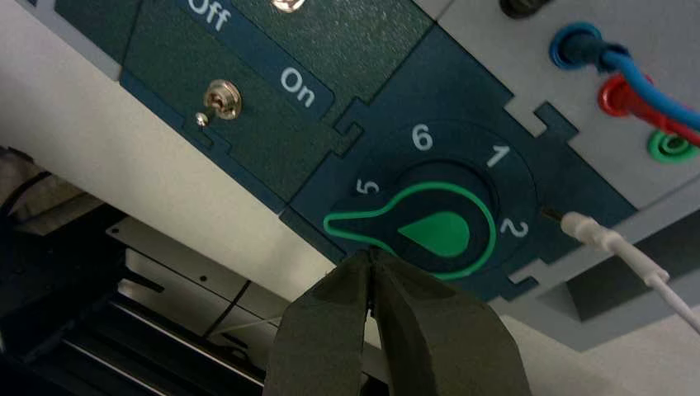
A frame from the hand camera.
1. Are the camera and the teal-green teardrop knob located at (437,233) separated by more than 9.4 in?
Nope.
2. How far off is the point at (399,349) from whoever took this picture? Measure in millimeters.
105 mm or so.
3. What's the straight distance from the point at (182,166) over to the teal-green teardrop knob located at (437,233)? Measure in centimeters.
About 24.0 cm.
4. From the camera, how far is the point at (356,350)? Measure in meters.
Depth: 0.070 m.
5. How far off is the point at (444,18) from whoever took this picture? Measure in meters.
The point at (444,18) sits about 0.116 m away.
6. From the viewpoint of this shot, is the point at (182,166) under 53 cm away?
Yep.
